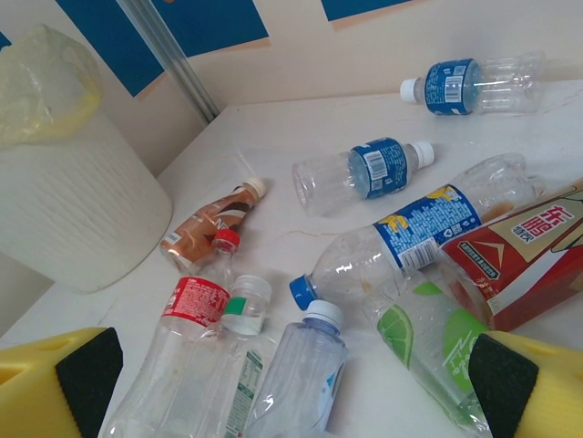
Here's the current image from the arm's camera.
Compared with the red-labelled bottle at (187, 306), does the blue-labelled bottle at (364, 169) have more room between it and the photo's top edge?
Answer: No
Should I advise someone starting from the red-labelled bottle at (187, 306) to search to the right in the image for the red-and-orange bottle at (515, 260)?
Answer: Yes
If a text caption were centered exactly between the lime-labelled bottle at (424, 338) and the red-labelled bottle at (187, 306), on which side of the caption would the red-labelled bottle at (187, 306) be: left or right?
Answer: Left
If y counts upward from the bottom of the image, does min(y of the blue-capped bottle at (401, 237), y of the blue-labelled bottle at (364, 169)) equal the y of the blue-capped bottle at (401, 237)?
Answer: Yes
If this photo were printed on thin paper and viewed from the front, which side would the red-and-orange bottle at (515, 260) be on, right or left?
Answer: Right
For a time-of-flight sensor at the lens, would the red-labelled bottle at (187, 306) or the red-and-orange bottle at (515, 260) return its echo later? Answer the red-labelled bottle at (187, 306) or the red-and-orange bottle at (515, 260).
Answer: The red-labelled bottle
